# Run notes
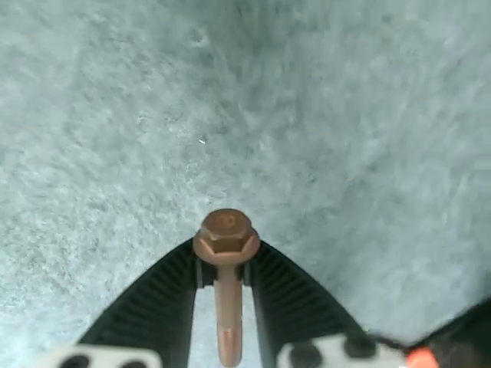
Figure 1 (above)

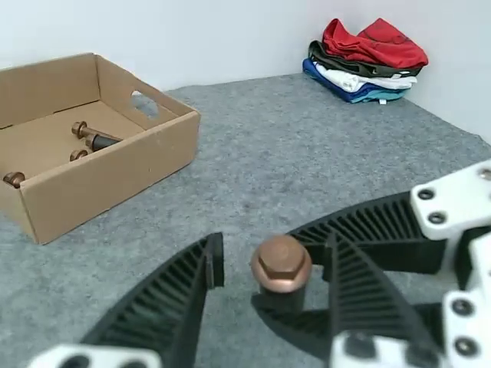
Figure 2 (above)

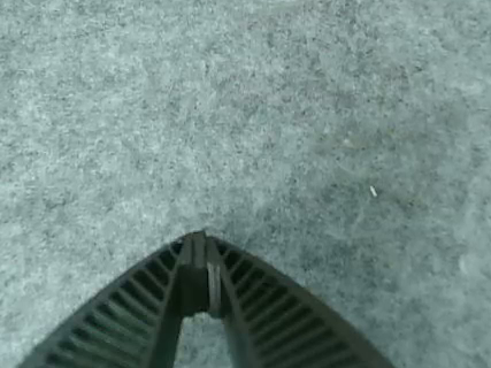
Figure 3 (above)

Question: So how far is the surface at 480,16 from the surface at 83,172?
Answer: 167mm

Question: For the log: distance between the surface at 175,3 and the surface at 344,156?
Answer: 90mm

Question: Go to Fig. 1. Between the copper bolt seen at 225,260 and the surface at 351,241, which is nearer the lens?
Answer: the copper bolt seen at 225,260

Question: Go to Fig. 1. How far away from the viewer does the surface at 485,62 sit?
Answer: 190mm

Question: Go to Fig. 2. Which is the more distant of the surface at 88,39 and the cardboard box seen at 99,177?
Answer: the surface at 88,39

